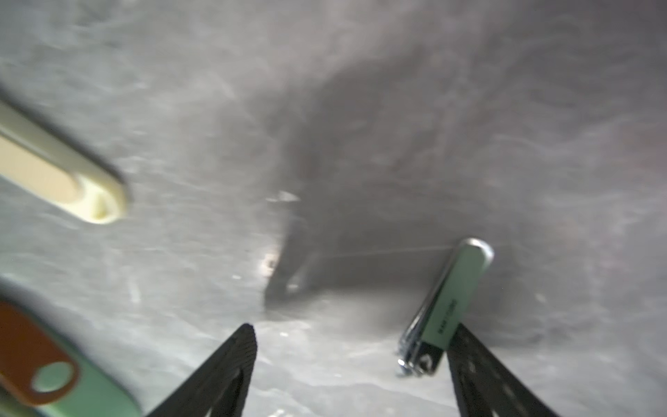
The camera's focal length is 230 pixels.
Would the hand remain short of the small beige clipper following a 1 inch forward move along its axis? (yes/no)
no
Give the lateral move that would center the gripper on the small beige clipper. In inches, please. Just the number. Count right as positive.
-3.5
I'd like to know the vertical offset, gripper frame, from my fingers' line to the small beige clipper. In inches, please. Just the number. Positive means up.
2.0
